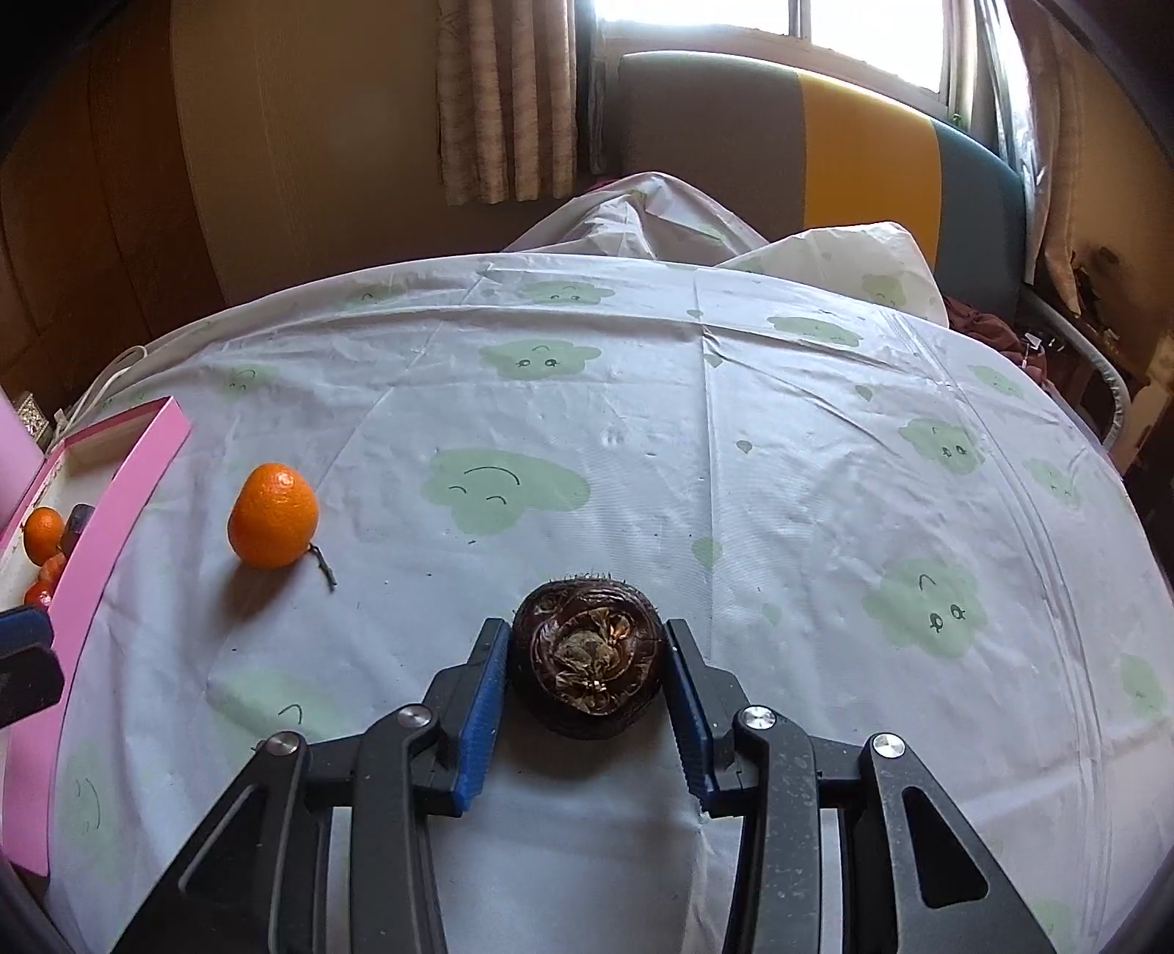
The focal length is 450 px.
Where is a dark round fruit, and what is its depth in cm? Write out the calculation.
Position in the image: (588, 650)
Edge pixels: (509, 645), (662, 670)
Span in pixels = √((662 − 509)² + (670 − 645)²) = 155 px
Physical span ≈ 3.9 cm
Depth = focal length × physical span / span in pixels = 450 × 3.9 / 155 = 11.3 cm
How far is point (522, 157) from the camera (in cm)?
72.1
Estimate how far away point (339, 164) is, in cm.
85.2
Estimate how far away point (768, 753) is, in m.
0.067
